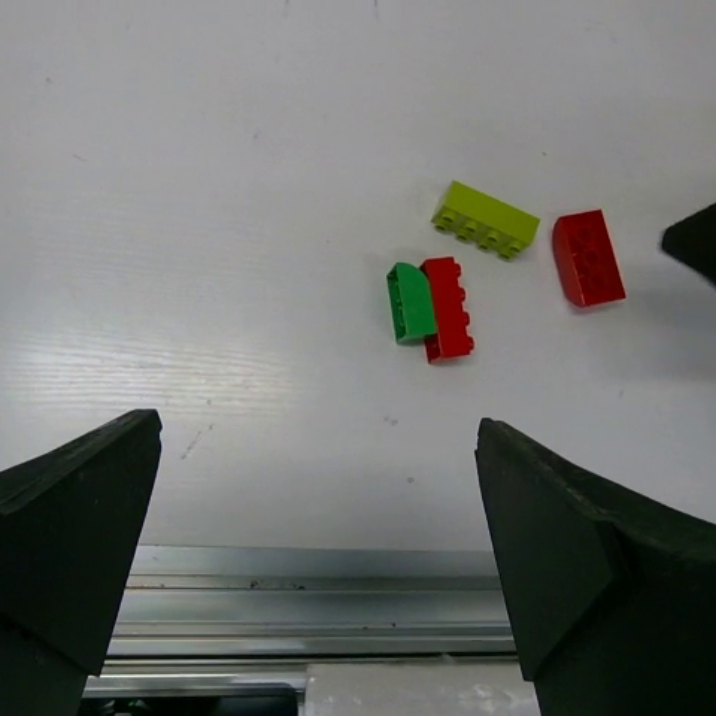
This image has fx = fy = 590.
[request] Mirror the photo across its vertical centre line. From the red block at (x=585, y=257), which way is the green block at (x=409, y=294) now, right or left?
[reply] right
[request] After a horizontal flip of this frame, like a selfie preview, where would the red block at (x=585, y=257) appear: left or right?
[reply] left
